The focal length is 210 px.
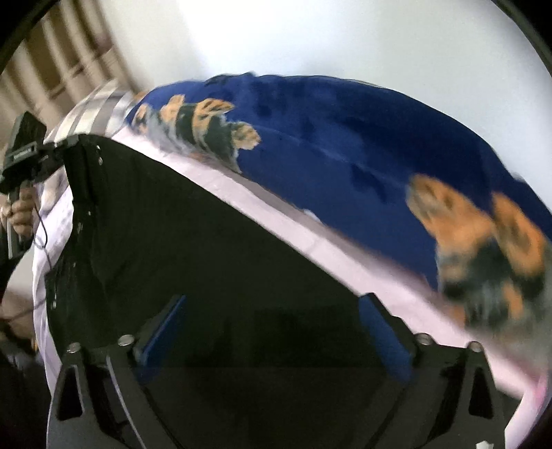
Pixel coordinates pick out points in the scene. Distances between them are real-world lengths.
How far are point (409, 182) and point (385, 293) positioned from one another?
0.404 ft

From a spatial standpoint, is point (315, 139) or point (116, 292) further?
point (116, 292)

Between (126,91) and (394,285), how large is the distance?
1.026m

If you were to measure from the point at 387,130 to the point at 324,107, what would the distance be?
55 mm

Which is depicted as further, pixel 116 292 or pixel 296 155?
pixel 116 292

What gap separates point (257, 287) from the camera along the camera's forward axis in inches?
7.94

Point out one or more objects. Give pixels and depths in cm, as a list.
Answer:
- black pants (193, 241): 23.4 cm
- pink bed sheet (310, 241): 23.1 cm

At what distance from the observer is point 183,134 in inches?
9.77

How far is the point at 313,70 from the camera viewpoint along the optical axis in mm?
206

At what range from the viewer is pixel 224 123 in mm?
207

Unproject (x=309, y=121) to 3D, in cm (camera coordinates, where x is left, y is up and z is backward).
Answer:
(-2.8, 9.0, -15.4)

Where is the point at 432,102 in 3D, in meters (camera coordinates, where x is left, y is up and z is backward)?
(-0.158, 0.131, -0.137)

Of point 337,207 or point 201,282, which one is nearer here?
point 337,207

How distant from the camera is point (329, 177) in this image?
0.150m

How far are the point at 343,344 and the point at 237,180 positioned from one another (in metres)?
0.240

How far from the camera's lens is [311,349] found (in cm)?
16.4

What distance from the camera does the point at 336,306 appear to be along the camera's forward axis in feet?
0.607

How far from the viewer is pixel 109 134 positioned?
0.466 metres
